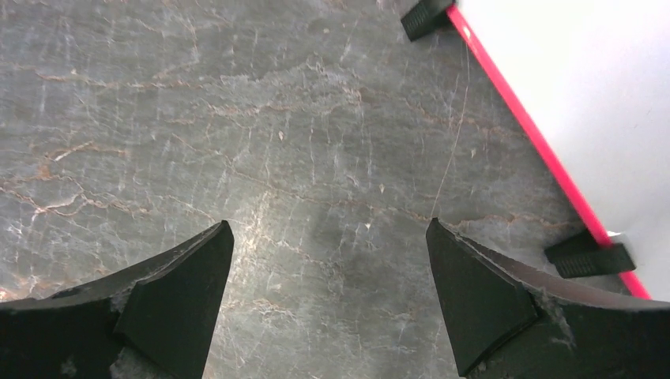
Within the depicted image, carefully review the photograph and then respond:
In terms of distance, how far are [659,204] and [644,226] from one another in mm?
12

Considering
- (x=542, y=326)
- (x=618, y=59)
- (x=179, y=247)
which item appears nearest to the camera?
(x=542, y=326)

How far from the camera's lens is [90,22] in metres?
0.252

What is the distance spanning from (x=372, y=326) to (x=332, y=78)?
0.156 meters

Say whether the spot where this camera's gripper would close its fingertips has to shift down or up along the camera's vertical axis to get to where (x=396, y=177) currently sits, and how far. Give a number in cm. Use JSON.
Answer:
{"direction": "up", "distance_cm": 2.5}

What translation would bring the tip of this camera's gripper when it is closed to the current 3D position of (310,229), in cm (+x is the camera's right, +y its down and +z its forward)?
(-1.3, 0.7, 6.4)

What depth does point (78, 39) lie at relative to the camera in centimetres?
25.2

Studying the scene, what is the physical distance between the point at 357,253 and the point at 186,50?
18.2cm

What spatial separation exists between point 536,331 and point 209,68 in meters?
0.236

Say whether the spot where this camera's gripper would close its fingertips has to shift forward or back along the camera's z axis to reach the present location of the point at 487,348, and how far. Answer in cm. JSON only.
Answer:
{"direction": "back", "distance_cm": 5.8}

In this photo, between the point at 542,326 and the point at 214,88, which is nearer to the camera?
the point at 542,326

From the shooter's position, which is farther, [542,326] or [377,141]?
[377,141]

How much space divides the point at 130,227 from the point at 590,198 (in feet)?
0.897

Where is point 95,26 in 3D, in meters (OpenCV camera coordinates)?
(-0.176, -0.122, 0.251)

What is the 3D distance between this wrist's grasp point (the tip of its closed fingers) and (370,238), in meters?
0.064

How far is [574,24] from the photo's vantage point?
0.151 m

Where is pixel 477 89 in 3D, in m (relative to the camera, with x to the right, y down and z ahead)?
(0.087, -0.061, 0.204)

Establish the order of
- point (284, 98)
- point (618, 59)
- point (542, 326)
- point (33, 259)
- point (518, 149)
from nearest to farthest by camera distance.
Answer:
point (542, 326) < point (618, 59) < point (518, 149) < point (284, 98) < point (33, 259)

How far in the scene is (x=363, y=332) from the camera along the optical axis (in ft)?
0.670

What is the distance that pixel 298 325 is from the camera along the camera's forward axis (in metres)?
0.211

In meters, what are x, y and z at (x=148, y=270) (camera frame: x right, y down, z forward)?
(-0.049, 0.021, 0.090)

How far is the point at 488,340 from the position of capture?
0.091m

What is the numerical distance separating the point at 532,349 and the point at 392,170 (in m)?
0.145

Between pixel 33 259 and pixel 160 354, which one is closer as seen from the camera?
pixel 160 354

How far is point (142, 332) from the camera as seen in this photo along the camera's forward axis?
7.9 cm

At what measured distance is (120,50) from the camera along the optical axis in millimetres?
246

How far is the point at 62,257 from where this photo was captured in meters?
0.240
